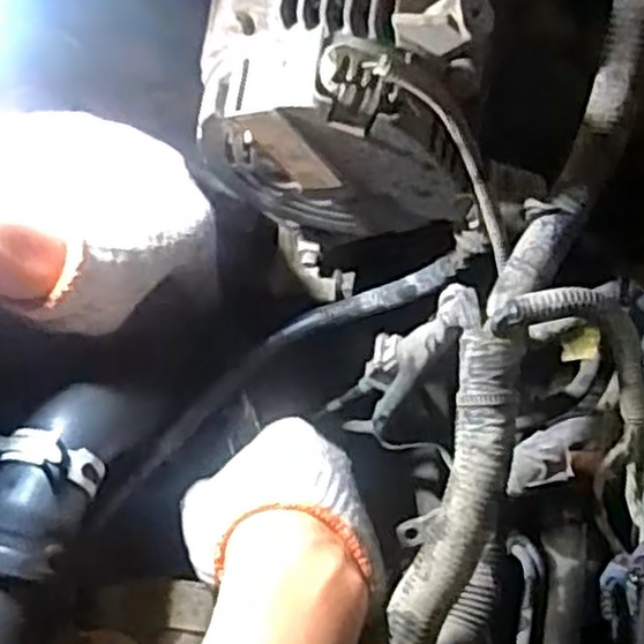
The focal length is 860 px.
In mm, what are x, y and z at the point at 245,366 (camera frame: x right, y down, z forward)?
(-42, 26, 490)

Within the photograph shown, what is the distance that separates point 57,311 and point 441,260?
0.627 ft

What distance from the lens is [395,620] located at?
360 millimetres

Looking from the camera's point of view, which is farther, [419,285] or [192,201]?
[419,285]

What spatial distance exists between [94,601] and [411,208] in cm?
25.7

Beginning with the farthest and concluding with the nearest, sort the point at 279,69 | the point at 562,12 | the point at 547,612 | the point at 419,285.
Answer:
1. the point at 547,612
2. the point at 562,12
3. the point at 419,285
4. the point at 279,69

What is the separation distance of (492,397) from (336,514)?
0.094m

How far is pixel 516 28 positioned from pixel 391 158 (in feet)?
0.690

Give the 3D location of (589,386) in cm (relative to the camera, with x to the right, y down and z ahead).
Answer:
(16.2, 3.9, 51.0)

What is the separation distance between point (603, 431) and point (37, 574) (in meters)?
0.266

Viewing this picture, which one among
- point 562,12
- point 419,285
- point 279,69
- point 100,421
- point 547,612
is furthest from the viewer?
point 547,612

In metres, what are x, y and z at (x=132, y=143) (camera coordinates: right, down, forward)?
(-0.086, -0.081, 0.425)

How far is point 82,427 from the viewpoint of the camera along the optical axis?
1.311 feet

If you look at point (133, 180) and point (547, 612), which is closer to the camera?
point (133, 180)

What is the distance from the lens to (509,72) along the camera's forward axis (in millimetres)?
548

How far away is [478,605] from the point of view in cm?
39.7

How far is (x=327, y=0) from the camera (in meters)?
0.368

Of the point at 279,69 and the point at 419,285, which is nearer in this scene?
the point at 279,69

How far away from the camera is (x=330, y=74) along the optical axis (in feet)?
1.127

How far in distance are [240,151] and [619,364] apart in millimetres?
196

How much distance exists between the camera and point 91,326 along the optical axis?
0.419 meters

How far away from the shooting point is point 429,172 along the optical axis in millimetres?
379

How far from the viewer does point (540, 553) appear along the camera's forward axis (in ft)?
2.041
